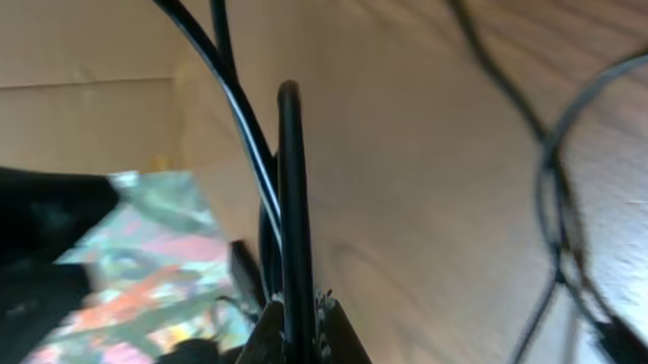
What's the extra depth of the surface at (408, 322) beyond the surface at (4, 184)?
(A) 9.4 inches (B) 4.7 inches (C) 13.2 inches (D) 6.6 inches
Answer: D
Check which of the surface at (132, 296) and the surface at (290, 218) is farther from the camera.
(A) the surface at (290, 218) (B) the surface at (132, 296)
Answer: B
Find the distance between the surface at (637, 269) and the camera.
(A) 8.3 inches (B) 12.7 inches
Answer: A
For this image, determine the depth of the surface at (31, 155).
(A) 55.9 inches (B) 32.9 inches
Answer: B
Need depth of the surface at (594, 0) from the camera.
(A) 5.0 inches (B) 8.2 inches
Answer: B
I'd like to know the distance between the surface at (4, 184) and the surface at (408, 322).
(A) 8.0 inches (B) 5.6 inches (C) 16.3 inches (D) 11.4 inches
Answer: D
